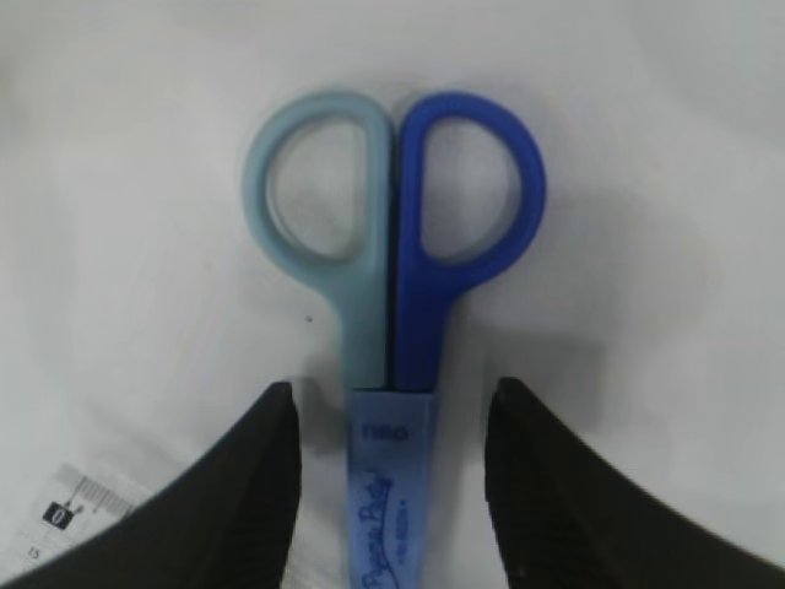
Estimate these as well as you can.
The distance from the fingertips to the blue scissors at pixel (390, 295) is 0.9 inches.
